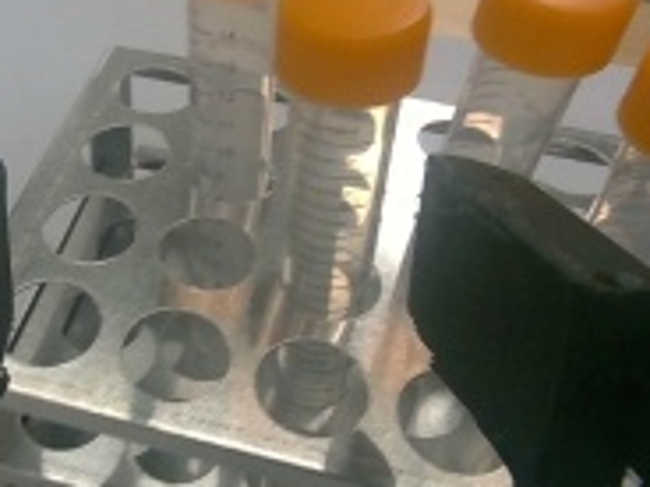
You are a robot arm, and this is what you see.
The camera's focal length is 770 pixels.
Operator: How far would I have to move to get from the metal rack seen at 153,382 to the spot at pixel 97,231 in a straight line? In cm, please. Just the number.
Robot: 3.9
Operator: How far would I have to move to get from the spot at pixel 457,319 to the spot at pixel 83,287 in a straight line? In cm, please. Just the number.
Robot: 6.9
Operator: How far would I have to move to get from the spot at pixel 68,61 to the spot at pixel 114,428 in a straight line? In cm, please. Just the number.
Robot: 21.7
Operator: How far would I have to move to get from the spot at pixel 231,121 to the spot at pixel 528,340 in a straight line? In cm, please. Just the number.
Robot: 7.8
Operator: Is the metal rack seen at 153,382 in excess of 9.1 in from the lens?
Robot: no
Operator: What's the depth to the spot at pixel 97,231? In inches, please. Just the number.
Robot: 5.9
